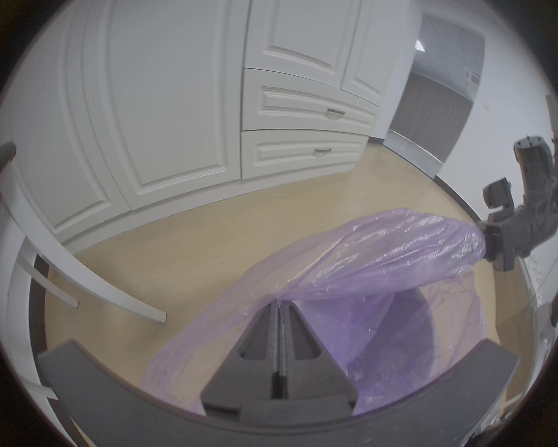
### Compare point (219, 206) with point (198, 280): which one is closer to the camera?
point (198, 280)

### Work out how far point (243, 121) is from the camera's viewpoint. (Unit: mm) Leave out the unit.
392

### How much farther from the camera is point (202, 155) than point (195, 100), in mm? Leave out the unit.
122

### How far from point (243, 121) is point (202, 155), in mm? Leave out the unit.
160

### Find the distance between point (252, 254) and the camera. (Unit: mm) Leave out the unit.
442

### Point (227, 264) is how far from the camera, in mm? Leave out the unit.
407

